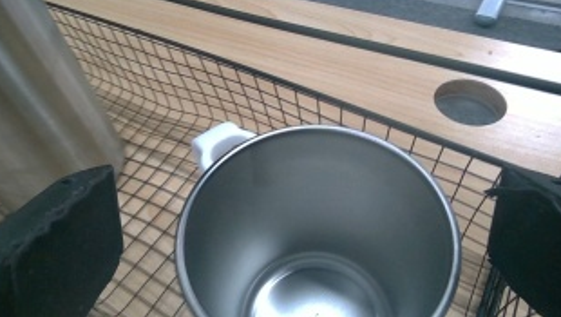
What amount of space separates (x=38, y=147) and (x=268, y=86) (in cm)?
17.5

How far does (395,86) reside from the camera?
31.3cm

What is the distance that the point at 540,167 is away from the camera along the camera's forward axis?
0.256m

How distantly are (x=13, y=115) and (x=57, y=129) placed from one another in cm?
2.5

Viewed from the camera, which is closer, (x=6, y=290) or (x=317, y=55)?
(x=6, y=290)

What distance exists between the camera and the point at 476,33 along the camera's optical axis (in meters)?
1.470

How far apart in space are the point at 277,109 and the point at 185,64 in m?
0.106

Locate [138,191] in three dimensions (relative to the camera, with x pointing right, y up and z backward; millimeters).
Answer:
(-97, -22, -266)

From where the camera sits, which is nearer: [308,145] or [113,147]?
[308,145]

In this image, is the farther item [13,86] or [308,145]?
[13,86]

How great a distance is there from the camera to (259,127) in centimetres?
29.7

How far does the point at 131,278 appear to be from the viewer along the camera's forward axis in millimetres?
225

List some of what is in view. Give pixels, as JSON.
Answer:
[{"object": "steel mug", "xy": [319, 254]}]

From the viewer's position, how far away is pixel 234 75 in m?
0.336

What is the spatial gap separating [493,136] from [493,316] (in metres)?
0.127

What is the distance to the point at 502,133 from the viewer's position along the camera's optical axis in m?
0.275

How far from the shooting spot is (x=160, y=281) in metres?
0.223

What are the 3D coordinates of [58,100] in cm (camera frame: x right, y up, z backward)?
(-12.4, 3.2, -21.6)
